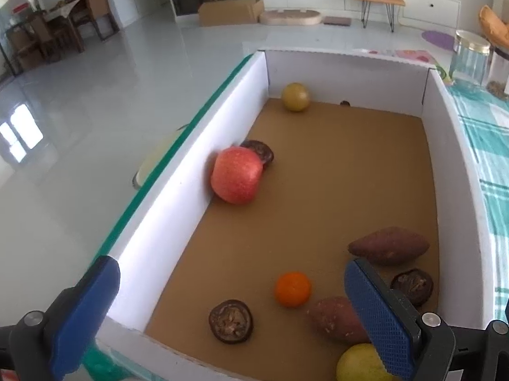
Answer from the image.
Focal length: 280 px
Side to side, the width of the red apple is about 55 millimeters.
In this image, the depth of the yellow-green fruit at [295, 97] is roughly 441 millimeters.
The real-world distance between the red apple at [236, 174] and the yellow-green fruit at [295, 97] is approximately 207 millimeters.
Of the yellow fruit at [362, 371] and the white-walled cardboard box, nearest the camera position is the yellow fruit.
